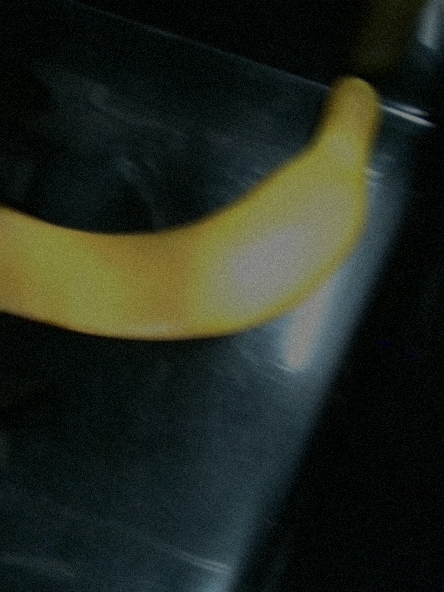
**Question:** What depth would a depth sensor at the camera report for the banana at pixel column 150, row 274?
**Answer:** Roughly 0.135 m from the viewpoint.

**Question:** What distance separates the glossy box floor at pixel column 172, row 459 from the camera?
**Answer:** Around 0.171 m.

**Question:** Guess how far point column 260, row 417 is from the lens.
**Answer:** Somewhere near 0.167 m.

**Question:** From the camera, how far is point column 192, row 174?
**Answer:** Looks like 0.166 m.

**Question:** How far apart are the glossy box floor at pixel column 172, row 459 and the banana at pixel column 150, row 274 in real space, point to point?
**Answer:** Close to 0.077 m.

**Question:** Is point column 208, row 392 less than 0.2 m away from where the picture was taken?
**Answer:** Yes

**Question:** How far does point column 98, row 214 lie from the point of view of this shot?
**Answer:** Around 0.169 m.

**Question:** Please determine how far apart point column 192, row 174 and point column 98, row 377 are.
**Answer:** Roughly 0.085 m in a straight line.

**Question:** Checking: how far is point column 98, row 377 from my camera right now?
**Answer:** Somewhere near 0.172 m.

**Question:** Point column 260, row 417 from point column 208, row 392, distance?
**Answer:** 0.021 m or so.

